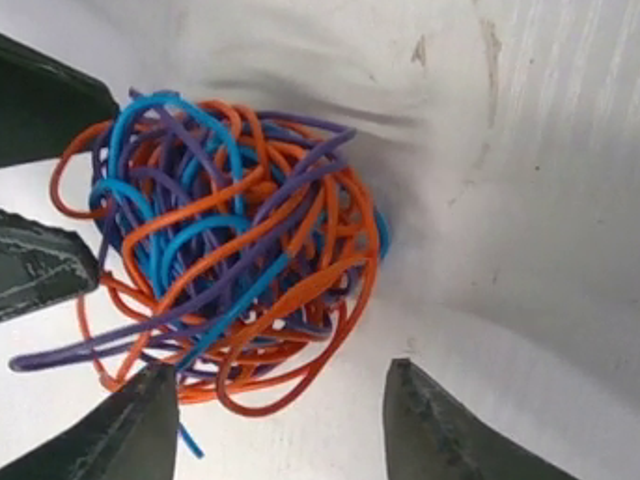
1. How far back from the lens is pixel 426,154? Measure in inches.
6.4
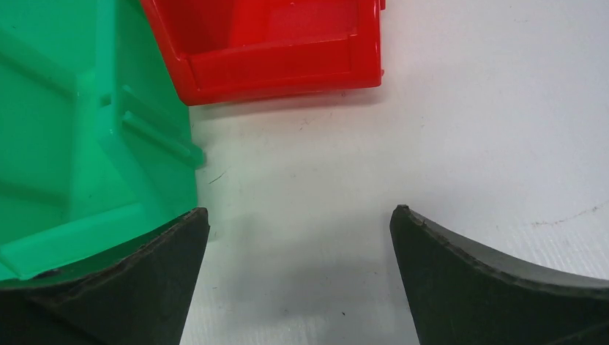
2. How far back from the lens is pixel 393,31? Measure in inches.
8.2
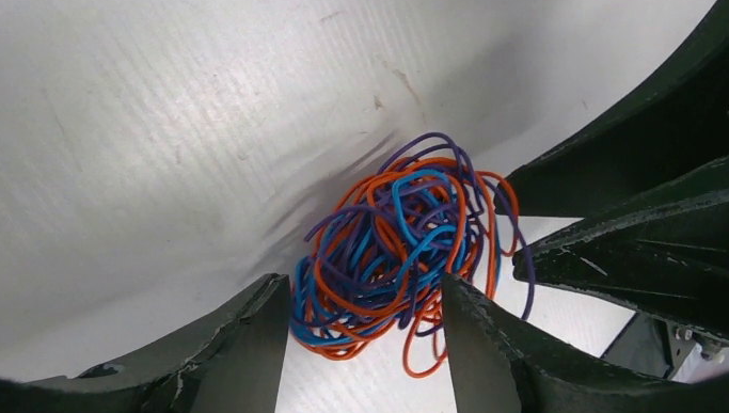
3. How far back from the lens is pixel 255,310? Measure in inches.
4.3
